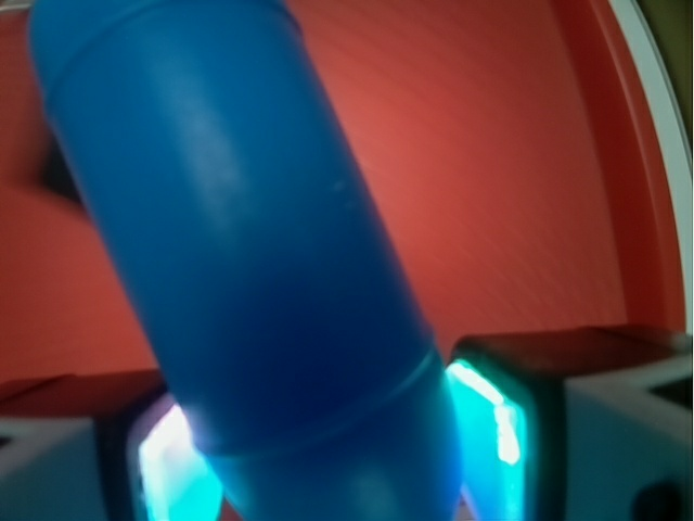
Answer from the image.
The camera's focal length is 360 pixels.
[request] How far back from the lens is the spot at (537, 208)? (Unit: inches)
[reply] 6.3in
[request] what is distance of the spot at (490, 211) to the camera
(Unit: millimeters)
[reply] 162mm
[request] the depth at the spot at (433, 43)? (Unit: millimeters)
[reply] 159mm
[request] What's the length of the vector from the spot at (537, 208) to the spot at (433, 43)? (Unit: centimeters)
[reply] 9.0cm
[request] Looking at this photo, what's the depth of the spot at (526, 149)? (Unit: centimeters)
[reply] 16.0cm
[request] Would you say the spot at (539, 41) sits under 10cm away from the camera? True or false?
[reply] false
